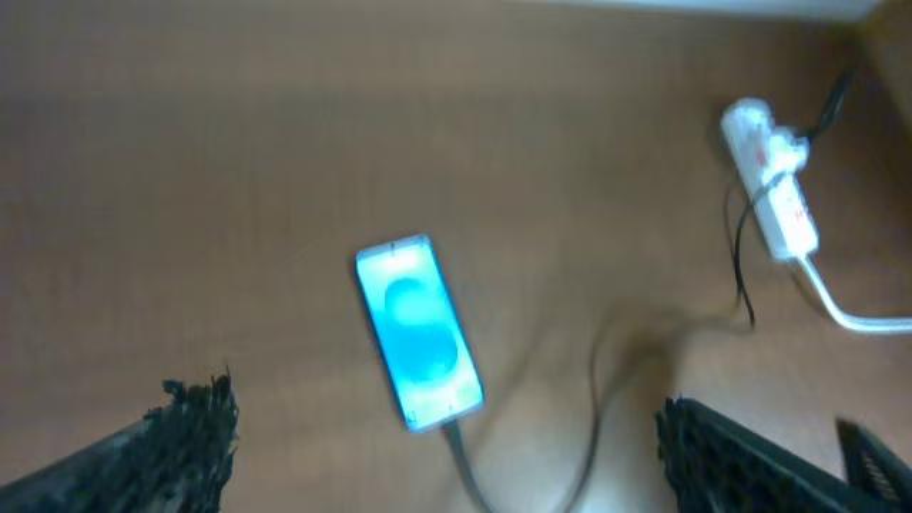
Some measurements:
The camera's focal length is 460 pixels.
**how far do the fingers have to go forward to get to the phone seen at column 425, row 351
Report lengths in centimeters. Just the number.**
26.1

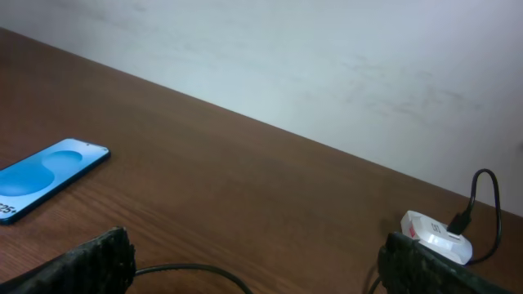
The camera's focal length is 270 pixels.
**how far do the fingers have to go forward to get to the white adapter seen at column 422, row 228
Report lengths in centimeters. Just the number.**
19.0

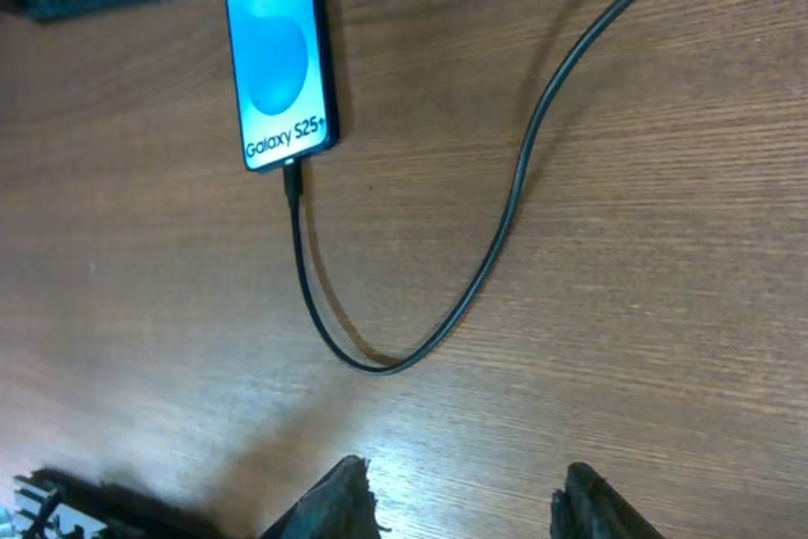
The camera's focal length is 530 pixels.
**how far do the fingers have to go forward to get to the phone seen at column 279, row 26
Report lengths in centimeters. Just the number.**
26.9

